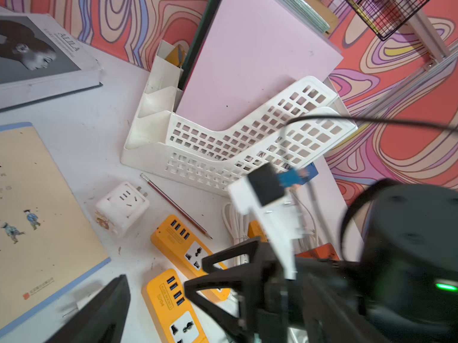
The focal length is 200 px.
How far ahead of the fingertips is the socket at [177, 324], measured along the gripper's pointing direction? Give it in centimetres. 9.8 centimetres
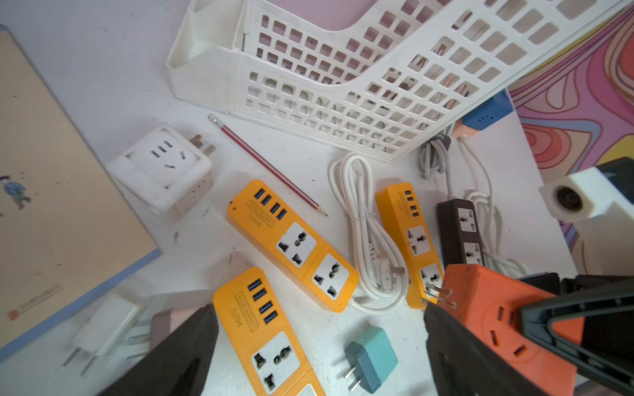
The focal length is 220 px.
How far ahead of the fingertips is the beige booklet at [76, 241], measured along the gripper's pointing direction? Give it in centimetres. 9.0 centimetres
